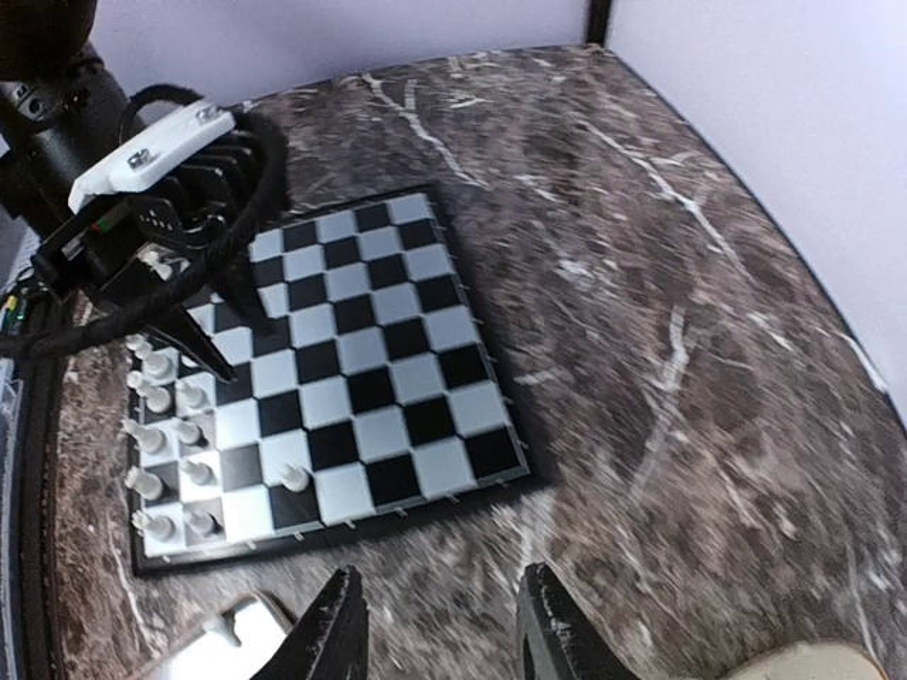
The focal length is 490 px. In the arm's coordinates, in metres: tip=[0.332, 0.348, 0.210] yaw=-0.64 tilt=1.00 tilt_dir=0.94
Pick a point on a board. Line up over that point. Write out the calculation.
Board: at (376, 390)
Where the gripper would land: (446, 602)
Offset right in the picture ≈ -0.046 m
Offset up in the picture ≈ 0.135 m
Picture right, in the arm's axes = (cos(yaw), sin(yaw)) = (cos(-0.64), sin(-0.64)) = (0.802, -0.597)
Picture up, in the arm's axes = (-sin(yaw), cos(yaw)) = (0.597, 0.802)
Move = offset right × picture right + offset up × picture up = -0.046 × (0.802, -0.597) + 0.135 × (0.597, 0.802) = (0.044, 0.136) m
Target = tip + move = (0.332, 0.348) + (0.044, 0.136) = (0.376, 0.484) m
Length of the move = √(0.044² + 0.136²) = 0.143 m
Lined up to begin with (within 0.02 m)? 0.143 ≥ 0.02, so no
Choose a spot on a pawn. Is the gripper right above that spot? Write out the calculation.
Pawn: at (159, 527)
Where the gripper would land: (446, 602)
Offset right in the picture ≈ -0.185 m
Offset up in the picture ≈ 0.031 m
Picture right, in the arm's axes = (cos(yaw), sin(yaw)) = (cos(-0.64), sin(-0.64)) = (0.802, -0.597)
Picture up, in the arm's axes = (-sin(yaw), cos(yaw)) = (0.597, 0.802)
Move = offset right × picture right + offset up × picture up = -0.185 × (0.802, -0.597) + 0.031 × (0.597, 0.802) = (-0.130, 0.135) m
Target = tip + move = (0.332, 0.348) + (-0.130, 0.135) = (0.202, 0.483) m
Length of the move = √((-0.130)² + 0.135²) = 0.187 m
Lined up (within 0.02 m)? 0.187 ≥ 0.02, so no
